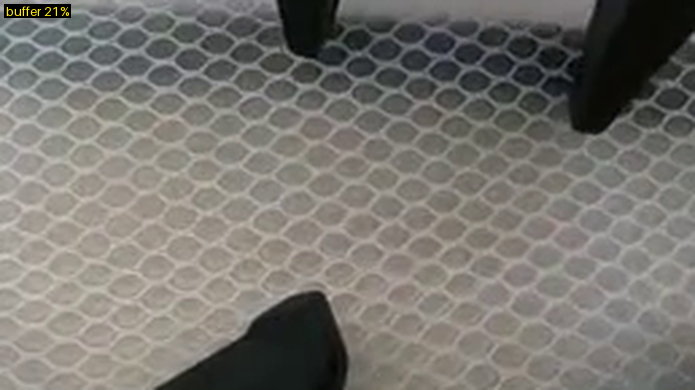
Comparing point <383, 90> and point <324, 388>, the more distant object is point <383, 90>.
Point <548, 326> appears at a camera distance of 11 centimetres.
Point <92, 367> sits 11 centimetres from the camera.
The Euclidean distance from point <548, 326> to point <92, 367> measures 6 centimetres.
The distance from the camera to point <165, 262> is 11 centimetres.
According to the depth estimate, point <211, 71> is 13 centimetres from the camera.
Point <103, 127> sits 12 centimetres from the camera.
